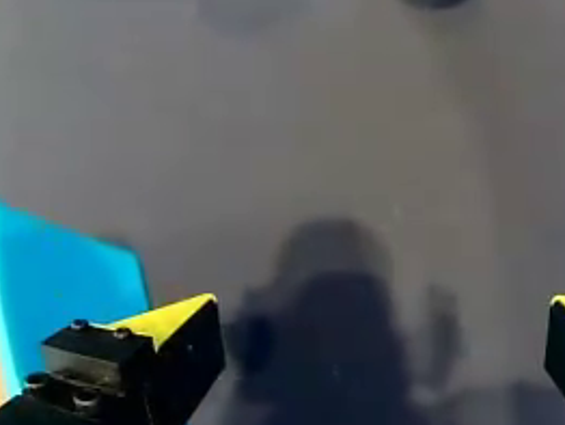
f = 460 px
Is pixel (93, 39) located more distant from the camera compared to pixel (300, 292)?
yes
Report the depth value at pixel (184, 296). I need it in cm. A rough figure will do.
approximately 28 cm
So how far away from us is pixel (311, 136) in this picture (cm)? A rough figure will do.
approximately 29 cm
